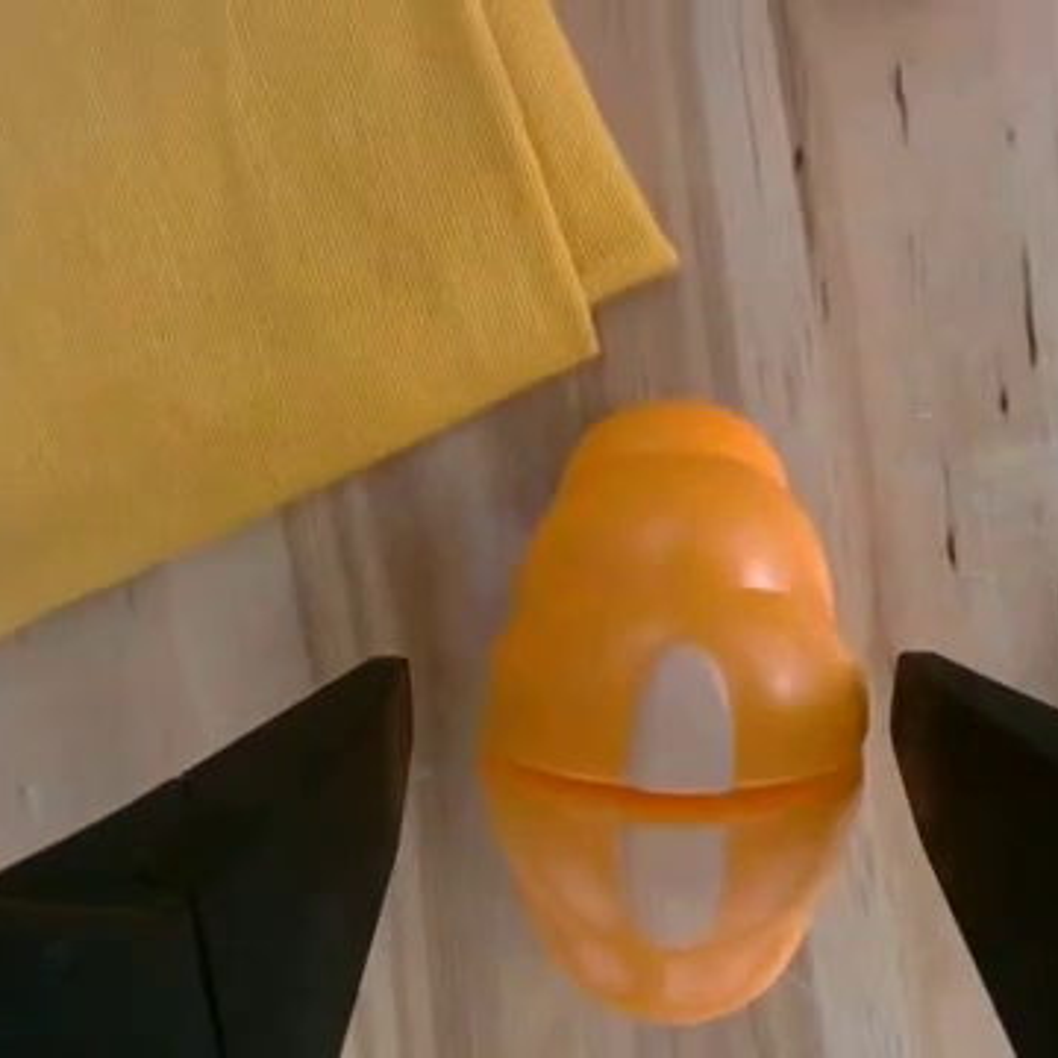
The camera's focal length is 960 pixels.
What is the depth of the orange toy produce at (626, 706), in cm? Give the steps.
True span ≈ 3.9 cm
Edges: (488, 691), (862, 732)
Span in the image = √((862 - 488)² + (732 - 691)²) = 376 px
Distance = focal length × true span / span in the image = 960 × 3.9 / 376 = 10.0 cm
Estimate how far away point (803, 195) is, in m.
0.12
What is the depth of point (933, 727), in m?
0.10
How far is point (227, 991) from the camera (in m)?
0.06
